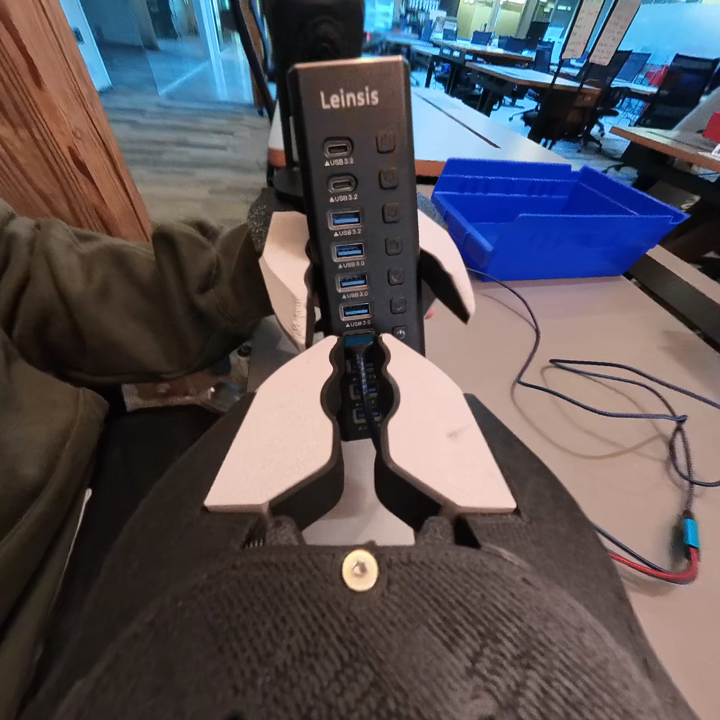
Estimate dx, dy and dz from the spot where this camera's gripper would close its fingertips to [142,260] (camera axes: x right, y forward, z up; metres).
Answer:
(-0.168, 0.089, 0.069)

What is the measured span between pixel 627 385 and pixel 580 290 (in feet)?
0.61

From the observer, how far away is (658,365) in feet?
1.18

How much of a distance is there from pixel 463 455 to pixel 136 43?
623.8 centimetres

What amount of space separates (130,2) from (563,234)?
5.92 metres

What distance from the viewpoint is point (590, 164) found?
3.78 m

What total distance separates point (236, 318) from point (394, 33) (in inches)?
263.67

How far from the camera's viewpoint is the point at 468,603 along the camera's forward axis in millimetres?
46

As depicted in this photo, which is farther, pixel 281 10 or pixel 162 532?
pixel 281 10

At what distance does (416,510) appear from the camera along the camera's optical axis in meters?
0.07

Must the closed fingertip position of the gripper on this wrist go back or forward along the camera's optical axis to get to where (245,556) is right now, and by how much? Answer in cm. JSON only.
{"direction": "back", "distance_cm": 9.3}

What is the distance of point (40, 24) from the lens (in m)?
0.47

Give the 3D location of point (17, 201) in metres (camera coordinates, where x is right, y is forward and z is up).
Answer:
(-0.637, 0.562, 0.295)

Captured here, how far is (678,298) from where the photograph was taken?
470 mm

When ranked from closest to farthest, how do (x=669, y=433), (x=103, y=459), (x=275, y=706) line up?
(x=275, y=706) → (x=103, y=459) → (x=669, y=433)

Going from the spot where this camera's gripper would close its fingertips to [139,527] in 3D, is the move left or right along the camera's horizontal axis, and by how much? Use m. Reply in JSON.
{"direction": "left", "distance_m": 0.044}

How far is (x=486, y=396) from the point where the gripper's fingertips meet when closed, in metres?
0.21

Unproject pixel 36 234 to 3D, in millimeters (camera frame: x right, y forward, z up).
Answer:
(-243, 227, 94)

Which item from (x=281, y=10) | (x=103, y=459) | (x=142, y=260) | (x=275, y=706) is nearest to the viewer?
(x=275, y=706)

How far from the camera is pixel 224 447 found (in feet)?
0.25

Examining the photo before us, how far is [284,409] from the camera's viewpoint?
0.09 m

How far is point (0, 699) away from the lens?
0.15 meters

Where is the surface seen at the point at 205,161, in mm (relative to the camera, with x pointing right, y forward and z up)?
(-1343, 2622, 1723)

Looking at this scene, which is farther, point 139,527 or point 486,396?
point 486,396

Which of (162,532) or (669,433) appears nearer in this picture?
(162,532)

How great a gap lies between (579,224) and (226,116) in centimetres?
469.1

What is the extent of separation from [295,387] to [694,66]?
16.069 ft
